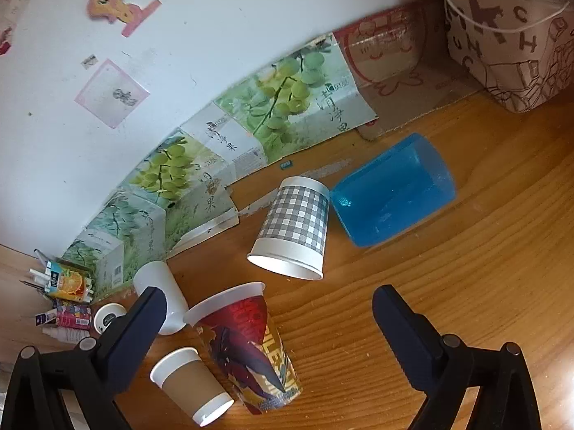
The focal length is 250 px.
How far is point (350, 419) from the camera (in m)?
0.173
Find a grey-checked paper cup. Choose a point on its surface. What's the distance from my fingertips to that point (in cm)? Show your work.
Where the fingertips would meet: at (272, 285), depth ≈ 12.9 cm
Grey-checked paper cup: at (290, 243), depth ≈ 20.5 cm
Forward = object depth − fingertip depth = 20.5 − 12.9 = 7.6 cm
Right of the fingertips ≈ 1.5 cm
Down from the fingertips ≈ -1.4 cm
Total distance = √(forward² + right² + down²) = √(7.6² + 1.5² + (-1.4)²) = 7.9 cm
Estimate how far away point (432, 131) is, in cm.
22.7
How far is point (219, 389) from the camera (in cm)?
22.9
